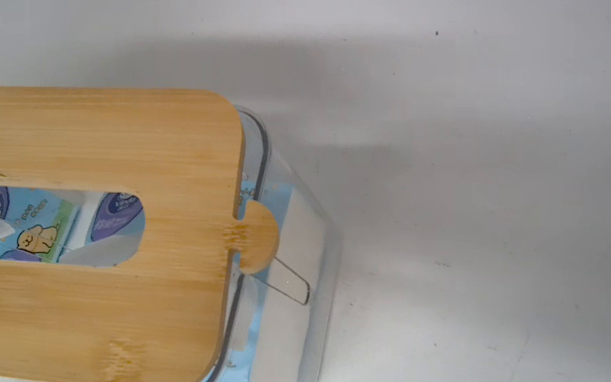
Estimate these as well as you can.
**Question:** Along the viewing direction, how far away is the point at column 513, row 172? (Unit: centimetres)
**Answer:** 25.6 centimetres

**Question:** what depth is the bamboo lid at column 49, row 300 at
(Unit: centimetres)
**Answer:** 15.6 centimetres

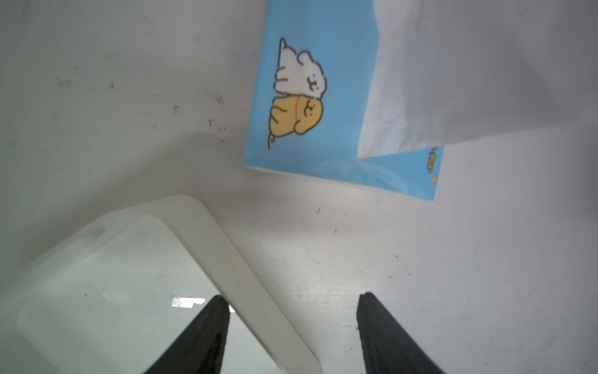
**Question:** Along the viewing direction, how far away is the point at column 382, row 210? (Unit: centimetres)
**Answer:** 16.6 centimetres

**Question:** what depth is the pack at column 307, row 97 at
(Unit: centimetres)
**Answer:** 8.3 centimetres

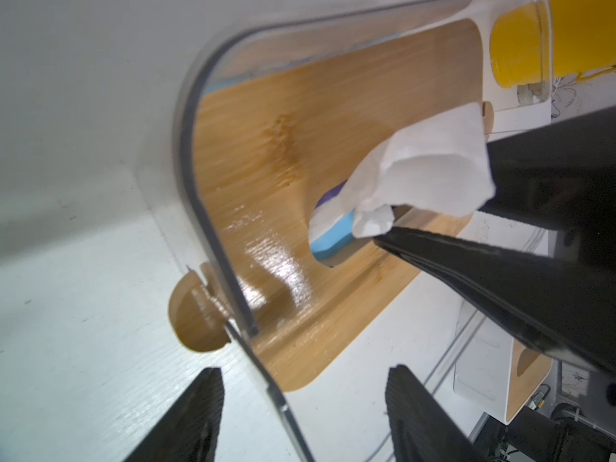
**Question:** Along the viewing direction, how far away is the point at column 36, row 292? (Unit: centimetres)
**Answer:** 11.9 centimetres

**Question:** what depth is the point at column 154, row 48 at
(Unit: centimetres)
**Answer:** 13.0 centimetres

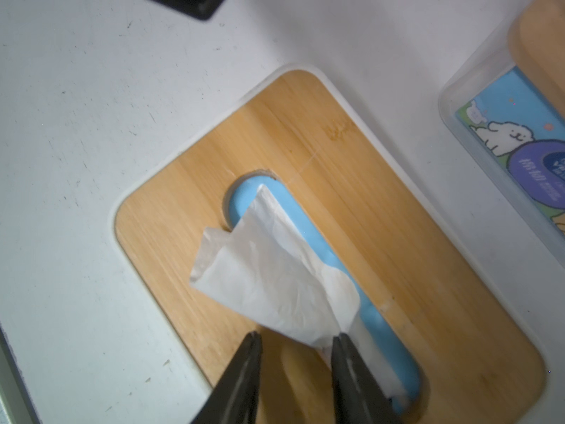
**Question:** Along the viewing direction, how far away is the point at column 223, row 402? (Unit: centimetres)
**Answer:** 6.5 centimetres

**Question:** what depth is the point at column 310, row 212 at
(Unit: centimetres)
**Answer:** 10.5 centimetres

